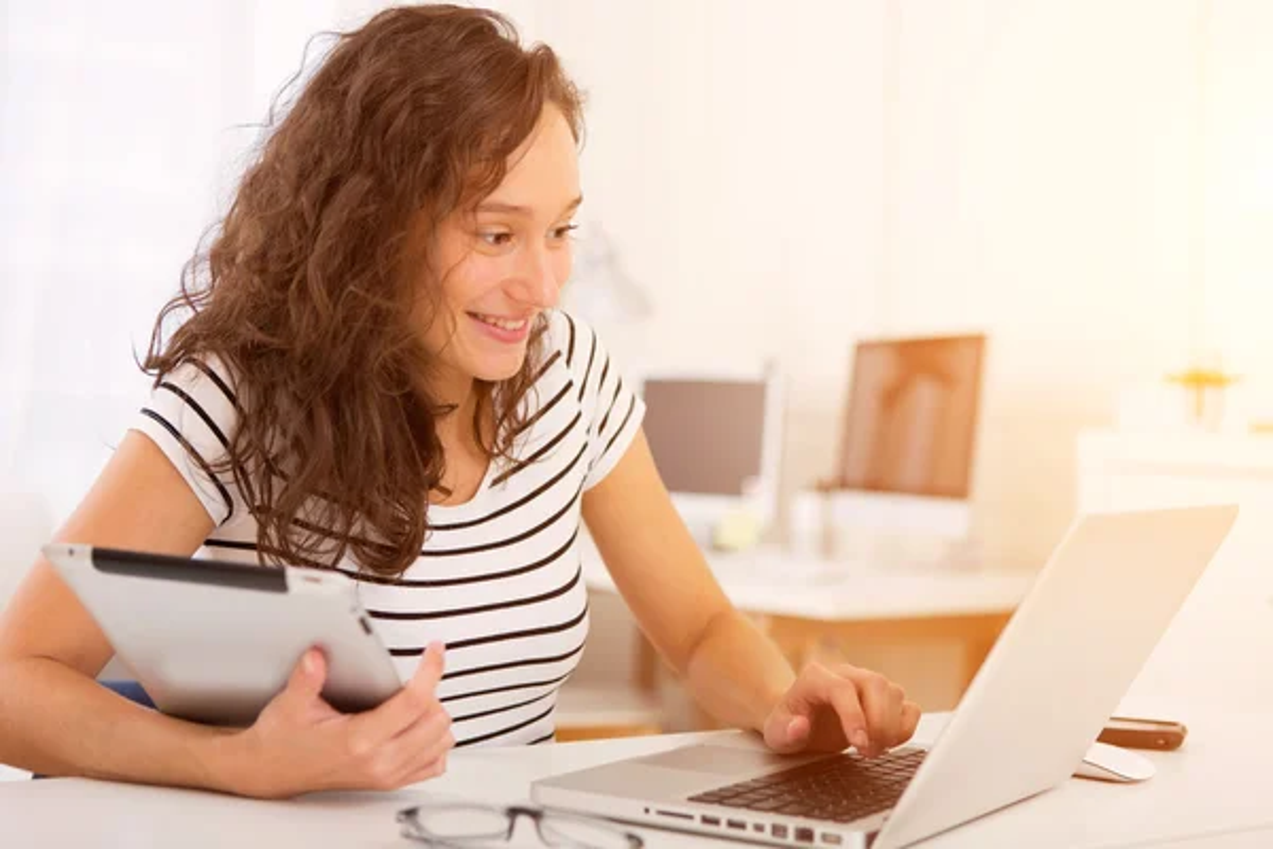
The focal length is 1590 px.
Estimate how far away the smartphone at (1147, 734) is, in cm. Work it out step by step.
Opposite edges: (1101, 730), (1186, 737)
Physical size parallel to the image plane ≈ 7.4 cm
Size in pixels = √((1186 - 1101)² + (737 - 730)²) = 85 px
Distance from the camera = focal length · physical size / size in pixels = 1590 · 7.4 / 85 = 138.4 cm
